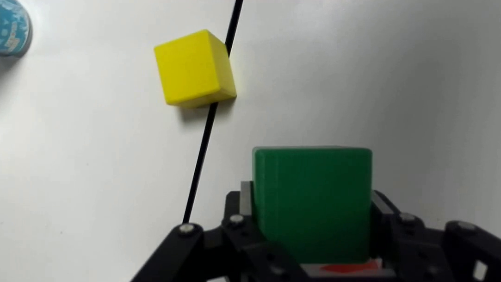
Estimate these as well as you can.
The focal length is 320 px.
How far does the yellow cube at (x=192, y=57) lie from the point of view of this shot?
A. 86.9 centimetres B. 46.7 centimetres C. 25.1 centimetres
C

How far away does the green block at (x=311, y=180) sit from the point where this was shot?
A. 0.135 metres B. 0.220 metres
A

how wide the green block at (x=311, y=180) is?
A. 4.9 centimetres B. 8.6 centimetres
A

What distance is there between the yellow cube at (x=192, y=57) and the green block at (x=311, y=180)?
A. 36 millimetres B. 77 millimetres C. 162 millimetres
C

